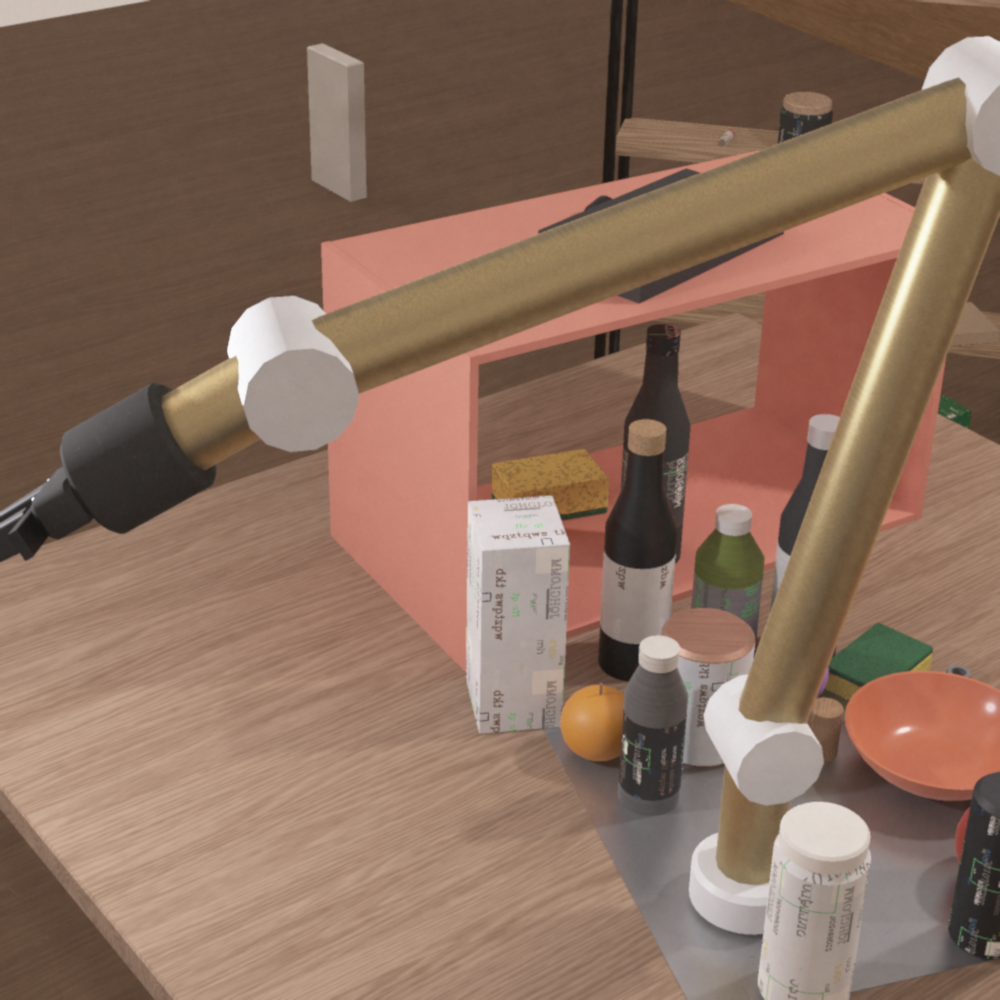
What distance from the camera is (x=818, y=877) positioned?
4.020 feet

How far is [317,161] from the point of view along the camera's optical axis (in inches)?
179.33

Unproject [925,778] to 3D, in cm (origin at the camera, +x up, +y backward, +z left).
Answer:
(-22.2, -151.2, -33.9)

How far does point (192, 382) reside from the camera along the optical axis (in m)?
1.051

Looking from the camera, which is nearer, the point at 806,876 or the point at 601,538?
the point at 806,876

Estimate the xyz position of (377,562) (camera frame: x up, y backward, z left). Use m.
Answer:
(-0.057, -1.739, 0.112)

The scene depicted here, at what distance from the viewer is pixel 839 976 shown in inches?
50.03

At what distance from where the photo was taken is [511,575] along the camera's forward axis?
4.864ft

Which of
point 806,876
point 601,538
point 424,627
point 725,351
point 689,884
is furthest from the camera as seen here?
point 725,351

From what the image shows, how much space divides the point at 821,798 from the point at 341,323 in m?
0.659

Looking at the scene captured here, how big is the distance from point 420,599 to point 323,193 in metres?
3.000

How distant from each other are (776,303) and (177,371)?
6.509 ft

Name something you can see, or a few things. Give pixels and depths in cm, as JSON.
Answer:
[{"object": "sponge", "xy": [875, 659], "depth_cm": 161.5}, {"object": "jar", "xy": [814, 904], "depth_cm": 123.3}]

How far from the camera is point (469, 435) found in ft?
4.965

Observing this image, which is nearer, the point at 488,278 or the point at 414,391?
the point at 488,278

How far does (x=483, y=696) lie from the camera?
1.538m

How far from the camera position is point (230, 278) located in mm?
4108

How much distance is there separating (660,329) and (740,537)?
0.683 feet
